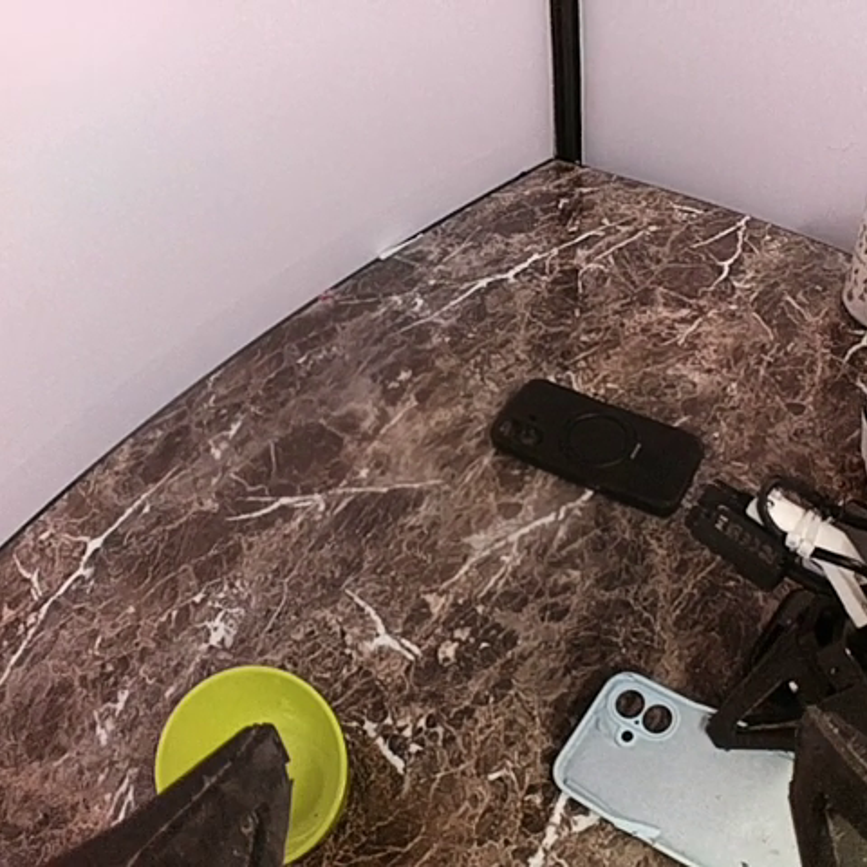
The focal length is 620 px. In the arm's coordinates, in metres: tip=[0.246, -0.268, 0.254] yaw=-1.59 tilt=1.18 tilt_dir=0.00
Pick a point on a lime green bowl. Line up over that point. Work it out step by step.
Lime green bowl: pixel (242, 696)
Spot straight below the gripper: (555, 864)
Offset right in the picture ~ -0.174 m
Offset up in the picture ~ 0.079 m
Picture right, in the arm's axes = (cos(yaw), sin(yaw)) = (cos(-1.59), sin(-1.59)) = (-0.019, -1.000)
Picture up, in the arm's axes = (-sin(yaw), cos(yaw)) = (1.000, -0.019)
Move = offset right * picture right + offset up * picture up = -0.174 * (-0.019, -1.000) + 0.079 * (1.000, -0.019) = (0.082, 0.172) m
Target = tip + move = (0.246, -0.268) + (0.082, 0.172) = (0.328, -0.096) m
Distance to move = sqrt(0.082**2 + 0.172**2) = 0.191 m
Lined up to begin with (within 0.02 m)? 0.191 >= 0.02, so no
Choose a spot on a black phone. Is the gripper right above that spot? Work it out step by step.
Black phone: pixel (607, 450)
Spot straight below the gripper: (555, 864)
Offset right in the picture ~ 0.044 m
Offset up in the picture ~ 0.275 m
Picture right, in the arm's axes = (cos(yaw), sin(yaw)) = (cos(-1.59), sin(-1.59)) = (-0.019, -1.000)
Picture up, in the arm's axes = (-sin(yaw), cos(yaw)) = (1.000, -0.019)
Move = offset right * picture right + offset up * picture up = 0.044 * (-0.019, -1.000) + 0.275 * (1.000, -0.019) = (0.274, -0.049) m
Target = tip + move = (0.246, -0.268) + (0.274, -0.049) = (0.520, -0.317) m
Distance to move = sqrt(0.274**2 + (-0.049)**2) = 0.278 m
Lined up (within 0.02 m)? 0.278 >= 0.02, so no
